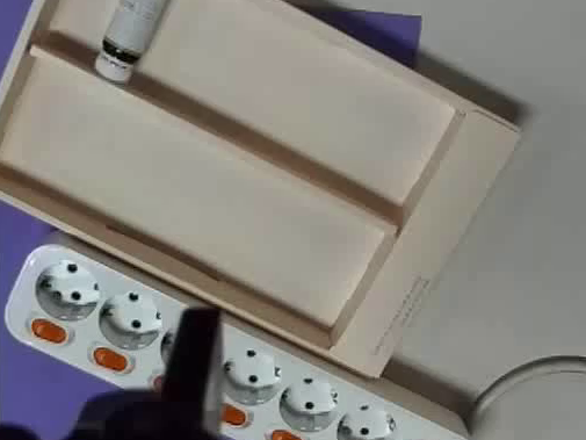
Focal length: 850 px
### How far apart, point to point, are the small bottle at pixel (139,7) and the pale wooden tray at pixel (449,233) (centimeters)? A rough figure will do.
23 cm

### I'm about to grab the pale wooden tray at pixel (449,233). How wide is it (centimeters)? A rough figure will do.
19 cm

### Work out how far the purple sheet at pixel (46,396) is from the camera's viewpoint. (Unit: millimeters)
587 mm

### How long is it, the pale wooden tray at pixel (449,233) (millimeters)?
288 mm

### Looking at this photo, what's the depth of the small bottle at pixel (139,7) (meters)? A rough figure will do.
0.48 m

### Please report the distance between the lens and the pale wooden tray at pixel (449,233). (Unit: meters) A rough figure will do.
0.53 m

